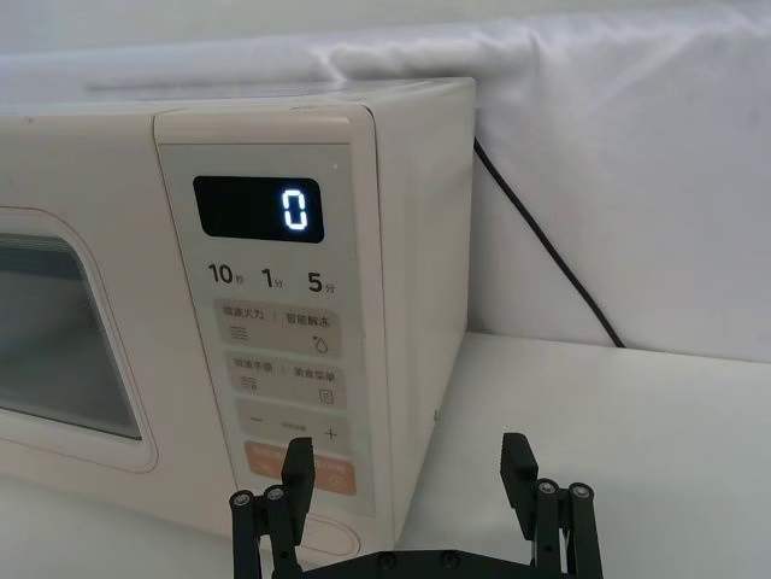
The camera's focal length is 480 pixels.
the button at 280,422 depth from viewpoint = 8.6 inches.
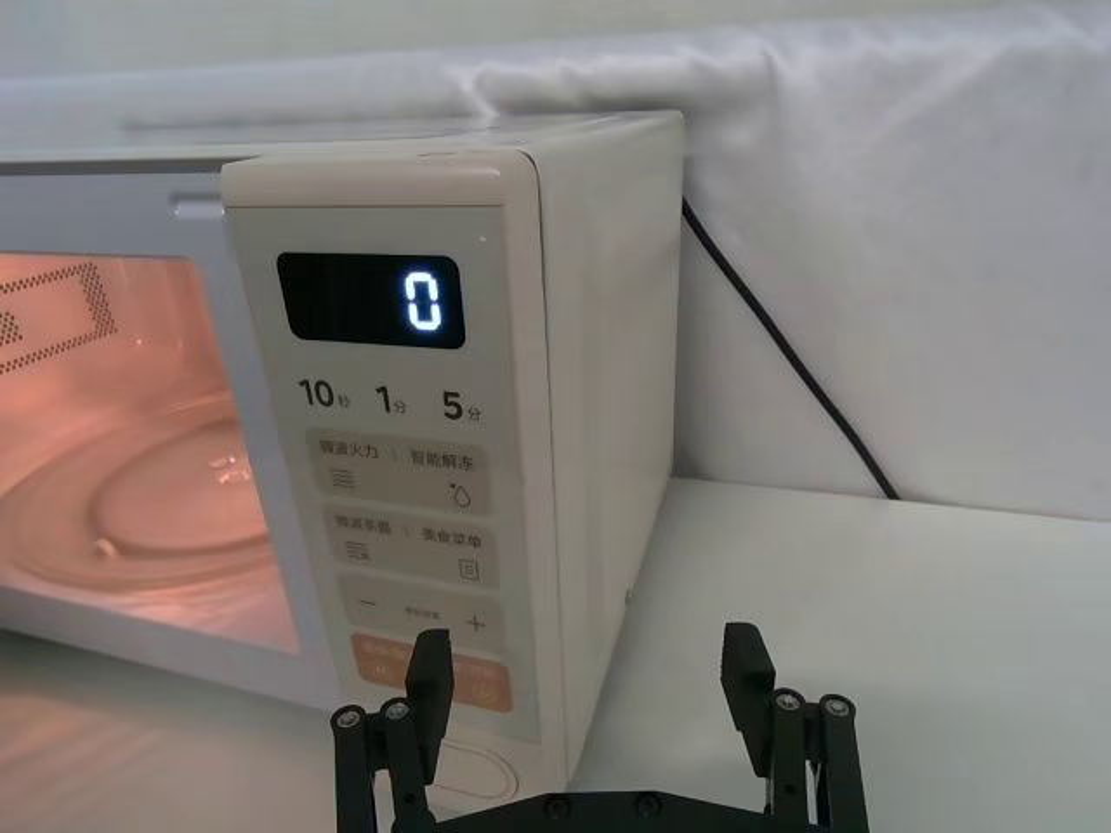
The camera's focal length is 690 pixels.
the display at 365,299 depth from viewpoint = 6.8 inches.
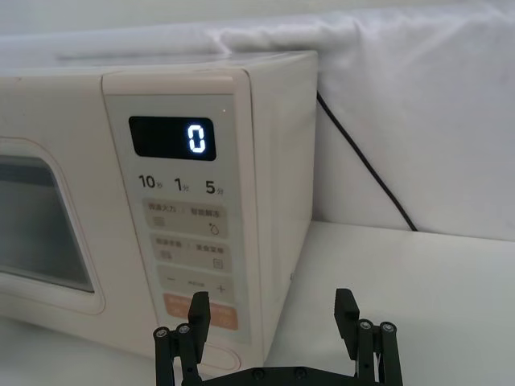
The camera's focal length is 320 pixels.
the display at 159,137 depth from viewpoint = 6.9 inches.
